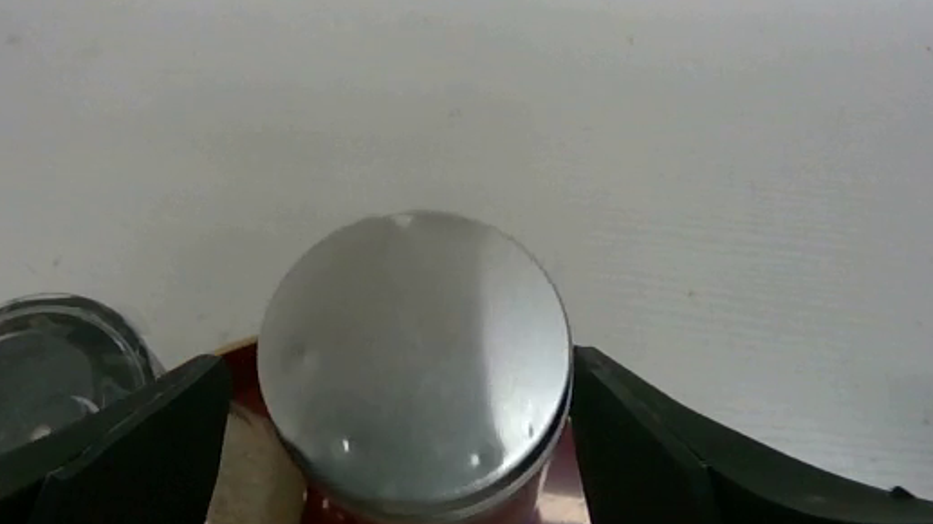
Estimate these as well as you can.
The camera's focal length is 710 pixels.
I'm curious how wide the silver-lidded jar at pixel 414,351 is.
6.1 cm

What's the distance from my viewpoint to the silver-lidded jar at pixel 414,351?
12.7 cm

